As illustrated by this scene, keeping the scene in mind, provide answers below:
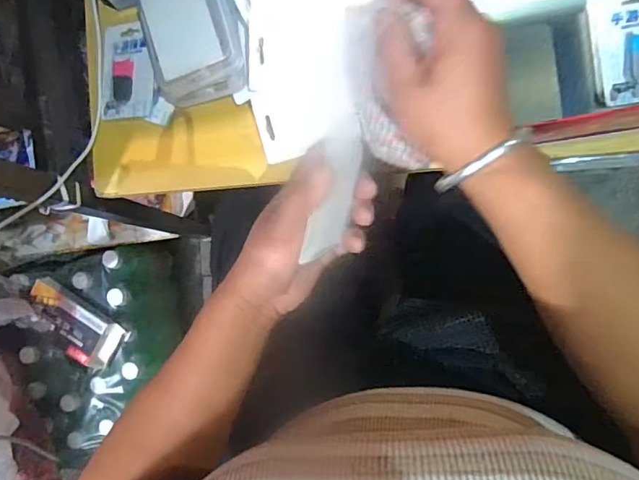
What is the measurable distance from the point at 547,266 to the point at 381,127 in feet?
0.44

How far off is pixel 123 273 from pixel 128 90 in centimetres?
40.2

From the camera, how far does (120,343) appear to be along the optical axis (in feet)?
2.61

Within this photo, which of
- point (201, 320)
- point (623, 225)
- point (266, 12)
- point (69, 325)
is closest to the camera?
point (201, 320)

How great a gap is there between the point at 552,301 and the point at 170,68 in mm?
371

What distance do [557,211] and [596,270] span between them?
0.129 ft

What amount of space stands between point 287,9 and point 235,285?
0.927 ft

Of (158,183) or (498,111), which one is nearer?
(498,111)

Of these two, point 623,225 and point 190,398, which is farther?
point 623,225

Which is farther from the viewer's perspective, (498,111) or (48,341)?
(48,341)

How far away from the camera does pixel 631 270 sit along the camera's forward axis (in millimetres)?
279

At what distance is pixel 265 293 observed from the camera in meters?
0.33

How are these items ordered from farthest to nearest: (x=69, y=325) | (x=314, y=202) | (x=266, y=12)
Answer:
(x=69, y=325) > (x=266, y=12) > (x=314, y=202)

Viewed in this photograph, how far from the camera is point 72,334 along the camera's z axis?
0.77 meters

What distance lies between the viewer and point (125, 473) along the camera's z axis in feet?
1.01

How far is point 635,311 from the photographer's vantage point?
278 millimetres

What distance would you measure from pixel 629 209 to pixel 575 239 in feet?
2.63

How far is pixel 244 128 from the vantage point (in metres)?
0.51

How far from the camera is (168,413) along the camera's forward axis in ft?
1.07

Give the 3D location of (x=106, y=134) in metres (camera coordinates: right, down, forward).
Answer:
(-0.231, -0.114, 0.517)

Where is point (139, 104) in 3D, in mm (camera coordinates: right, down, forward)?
(-189, -141, 505)

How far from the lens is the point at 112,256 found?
0.81m

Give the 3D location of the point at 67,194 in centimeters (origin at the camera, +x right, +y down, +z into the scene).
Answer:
(-24.9, -4.4, 46.3)
